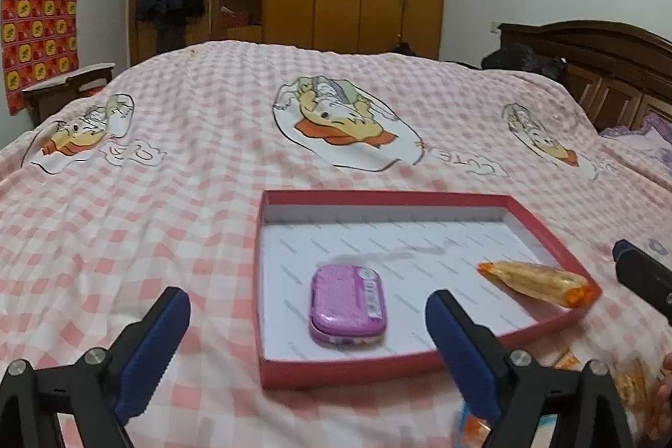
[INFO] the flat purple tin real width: 1.9 inches.
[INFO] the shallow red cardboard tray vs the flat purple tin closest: The flat purple tin.
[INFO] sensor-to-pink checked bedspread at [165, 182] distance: 13.3 inches.
